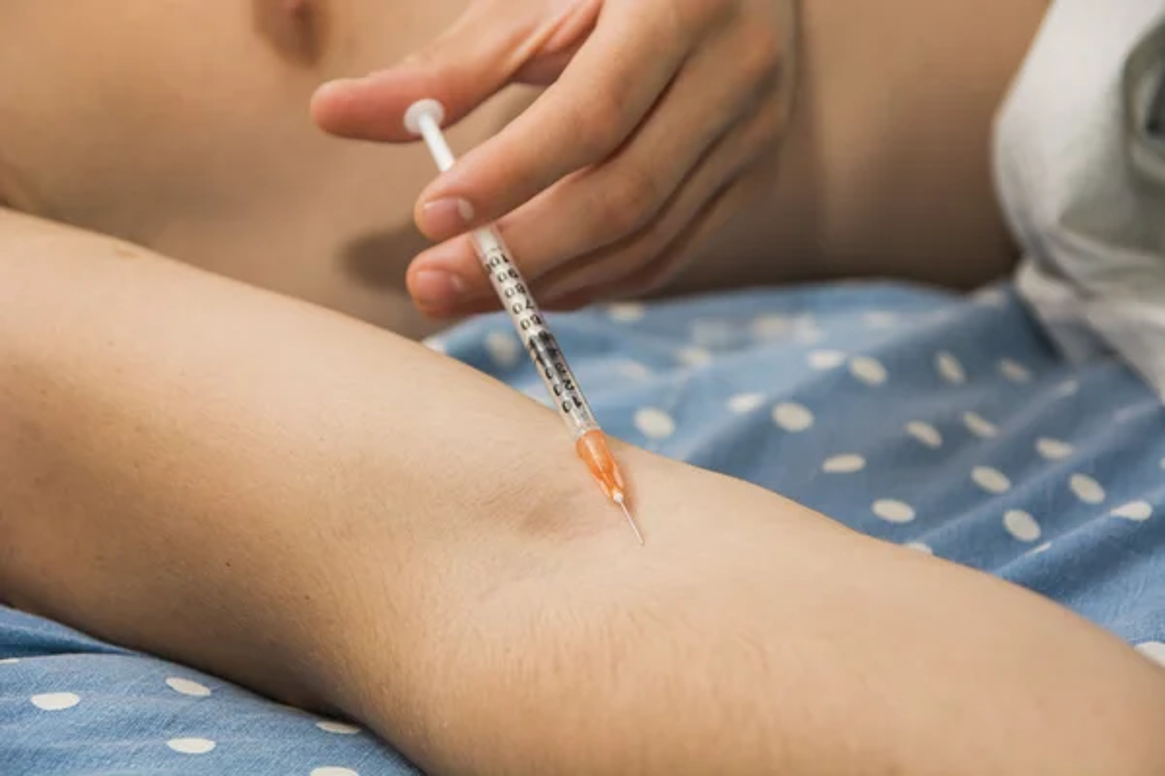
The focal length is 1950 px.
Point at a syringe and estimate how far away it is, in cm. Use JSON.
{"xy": [532, 324], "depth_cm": 51.3}
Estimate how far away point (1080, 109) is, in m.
0.64
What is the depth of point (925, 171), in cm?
70.7
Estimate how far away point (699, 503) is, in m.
0.47
